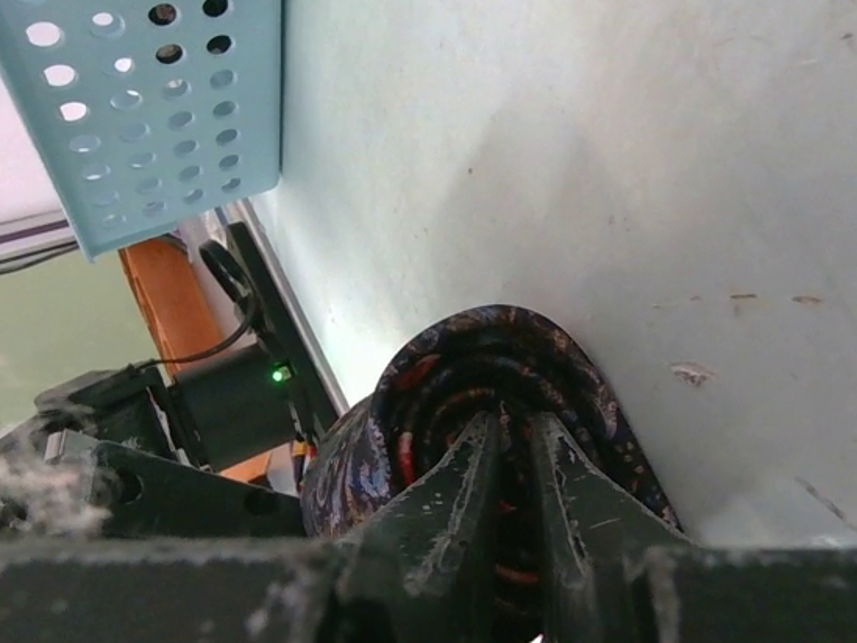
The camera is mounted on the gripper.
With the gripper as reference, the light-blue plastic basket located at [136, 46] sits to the left.
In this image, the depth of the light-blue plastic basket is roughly 0.198 metres.
